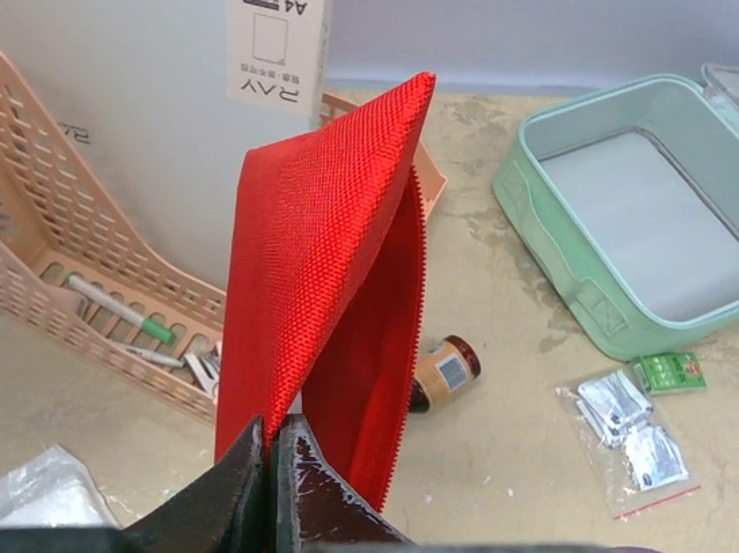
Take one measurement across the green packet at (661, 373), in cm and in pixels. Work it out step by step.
Real size ≈ 5.9 cm
Endpoints: (635, 376), (699, 369)
Size in pixels = √((699 − 635)² + (376 − 369)²) = 64 px
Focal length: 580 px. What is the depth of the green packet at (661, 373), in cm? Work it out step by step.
Distance = focal length × real size / size in pixels = 580 × 5.9 / 64 = 53.5 cm
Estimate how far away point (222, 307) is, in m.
0.495
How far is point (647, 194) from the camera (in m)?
0.627
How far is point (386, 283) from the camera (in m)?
0.170
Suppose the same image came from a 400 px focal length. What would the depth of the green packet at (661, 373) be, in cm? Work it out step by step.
Distance = focal length × real size / size in pixels = 400 × 5.9 / 64 = 36.9 cm
